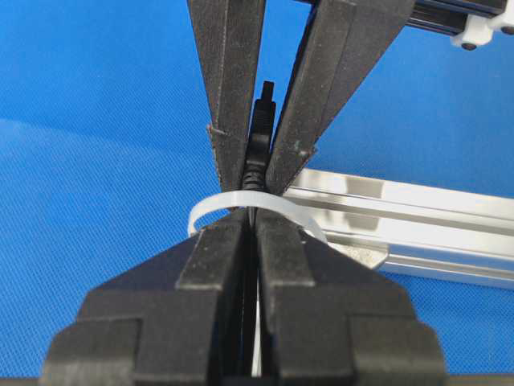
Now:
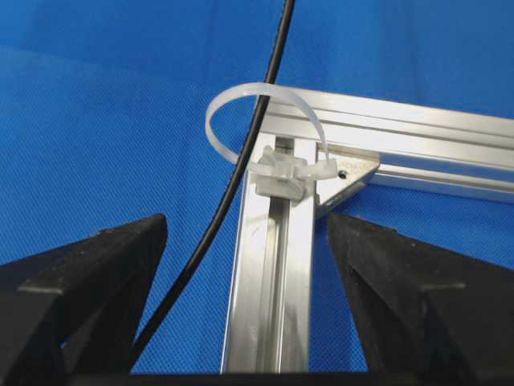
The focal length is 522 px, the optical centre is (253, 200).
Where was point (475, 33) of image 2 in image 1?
[491, 94]
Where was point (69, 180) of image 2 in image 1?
[38, 270]
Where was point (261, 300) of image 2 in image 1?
out of view
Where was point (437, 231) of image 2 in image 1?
[455, 327]
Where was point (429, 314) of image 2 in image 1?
on the gripper
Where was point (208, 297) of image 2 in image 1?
out of view
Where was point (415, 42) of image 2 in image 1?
[426, 105]
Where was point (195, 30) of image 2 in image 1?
[185, 93]
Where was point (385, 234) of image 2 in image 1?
on the gripper
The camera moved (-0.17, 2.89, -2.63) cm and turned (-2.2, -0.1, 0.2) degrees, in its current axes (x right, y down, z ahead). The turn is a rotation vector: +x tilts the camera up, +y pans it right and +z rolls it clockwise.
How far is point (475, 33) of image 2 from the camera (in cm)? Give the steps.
Match in image 1: (491, 94)
Lens distortion: small
Corrected for the turn = (491, 94) rotated by (2.2, 0.1, -0.2) degrees = (494, 72)
Parallax in y = 72 − 33 = 39 px
Pixels from centre = 72 − 200 = -128 px
Depth = (focal length × move down − pixels from centre × move ahead) ÷ parallax = (522 × 2.89 − (-128) × (-2.63)) ÷ 39 = (1508.58 − 336.64) ÷ 39 = 1171.94 ÷ 39 = 30.0 cm
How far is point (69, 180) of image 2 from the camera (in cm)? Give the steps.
Match in image 1: (38, 270)
Lens distortion: small
Corrected for the turn = (38, 270) rotated by (2.2, 0.1, -0.2) degrees = (40, 250)
Parallax in y = 250 − 180 = 70 px
Pixels from centre = 250 − 200 = 50 px
Depth = (focal length × move down − pixels from centre × move ahead) ÷ parallax = (522 × 2.89 − 50 × (-2.63)) ÷ 70 = (1508.58 − (-131.5)) ÷ 70 = 1640.08 ÷ 70 = 23.4 cm
